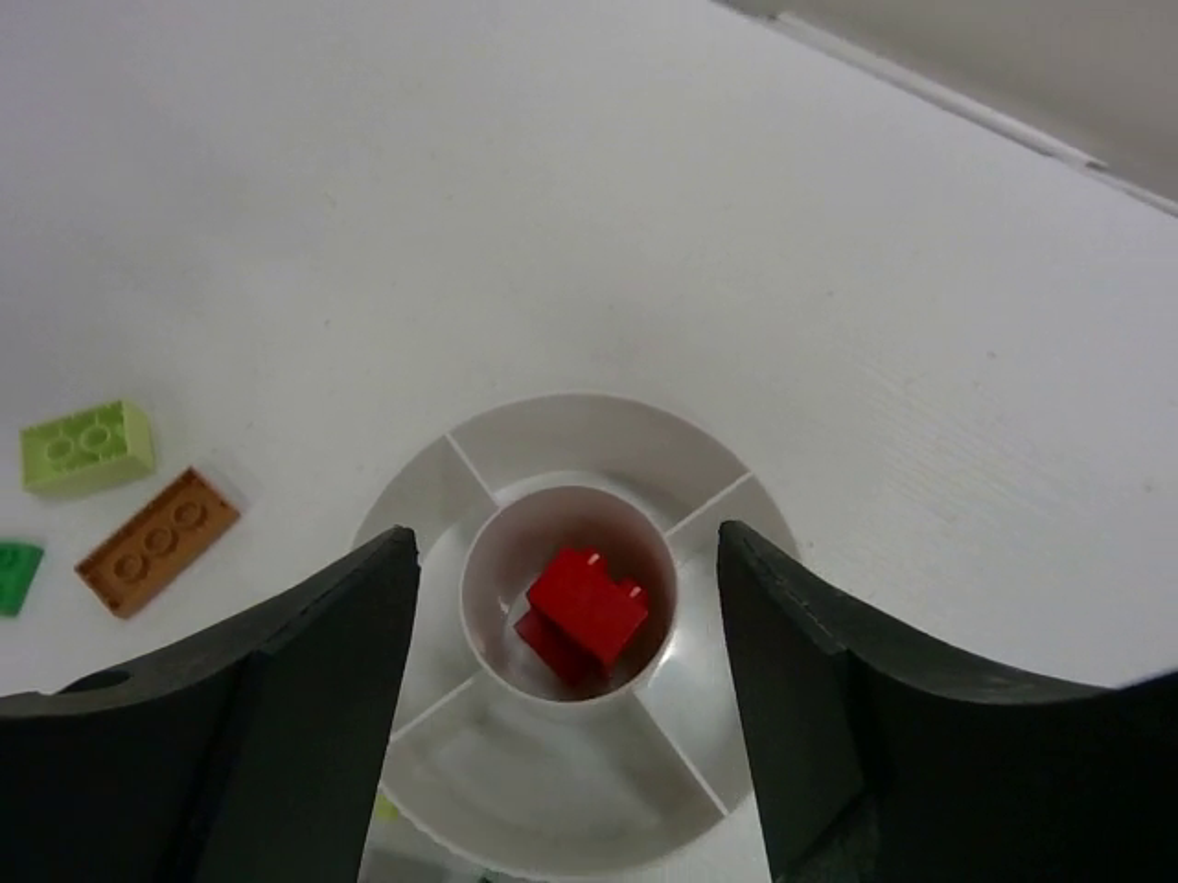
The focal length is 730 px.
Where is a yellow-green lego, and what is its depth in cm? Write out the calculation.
Location: (96, 449)
Endpoints: (74, 415), (97, 490)
Span in the image = √((97 - 74)² + (490 - 415)²) = 78 px
True span ≈ 3.7 cm
Distance = focal length × true span / span in the image = 730 × 3.7 / 78 = 34.6 cm
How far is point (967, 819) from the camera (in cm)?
5.6
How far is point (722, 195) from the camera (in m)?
0.41
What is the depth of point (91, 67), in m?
0.46
